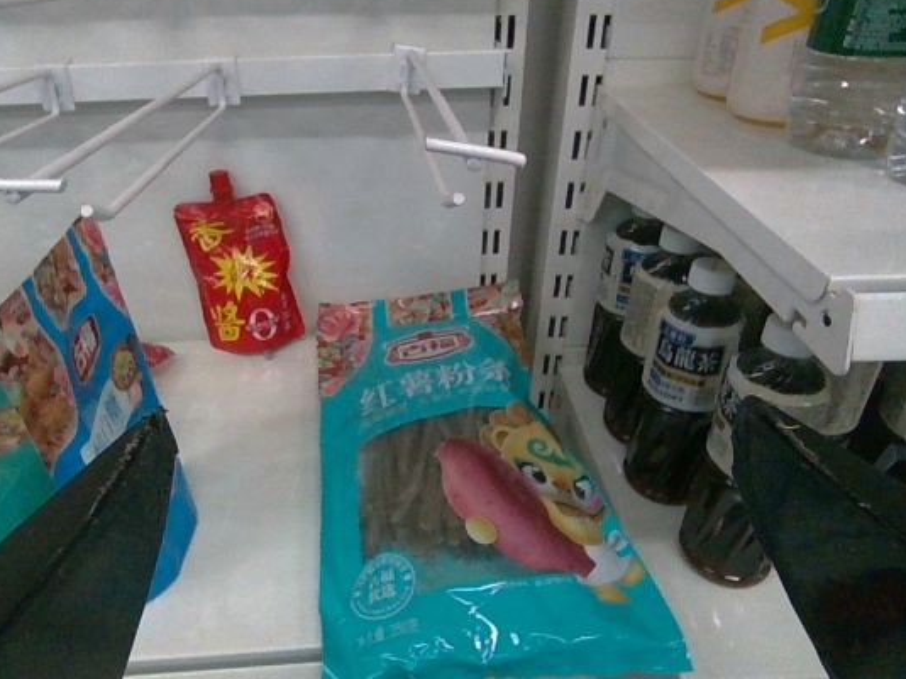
Query: For the teal snack bag, what's the left/right correction for the gripper?
Result: right: 5.5 centimeters
